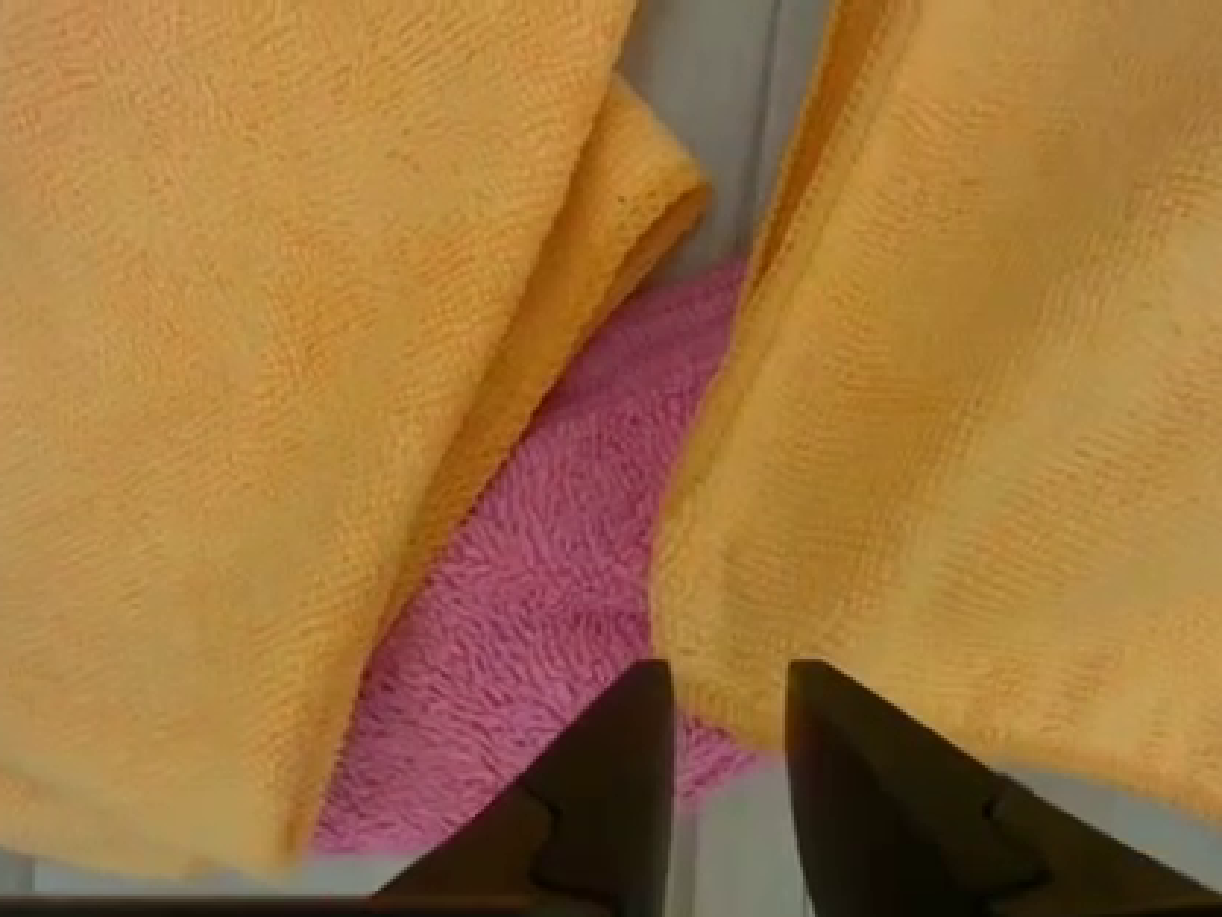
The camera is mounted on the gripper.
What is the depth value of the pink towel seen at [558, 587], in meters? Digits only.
0.160

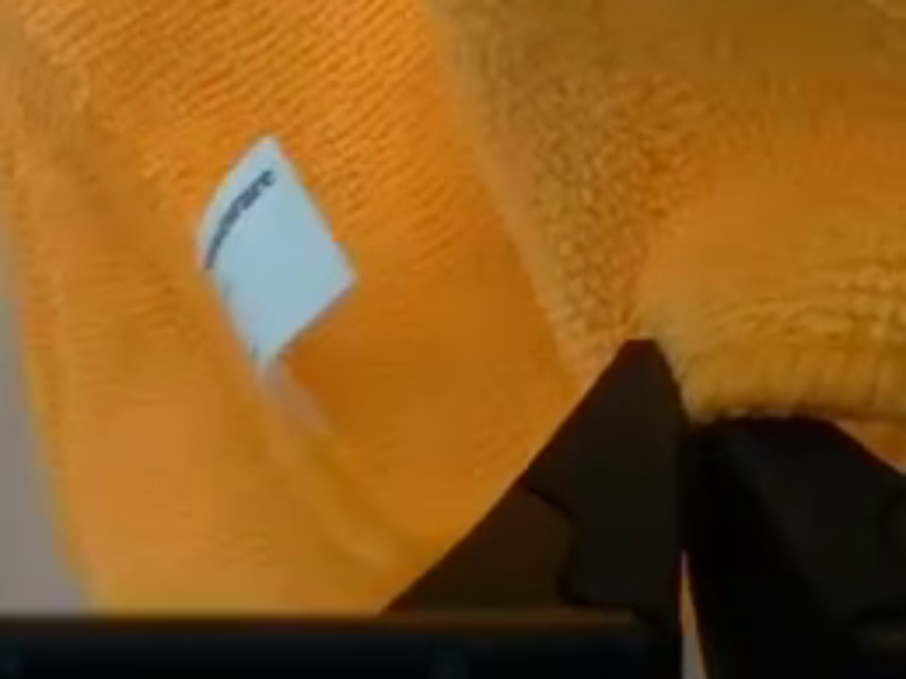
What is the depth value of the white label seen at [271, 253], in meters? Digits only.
0.134

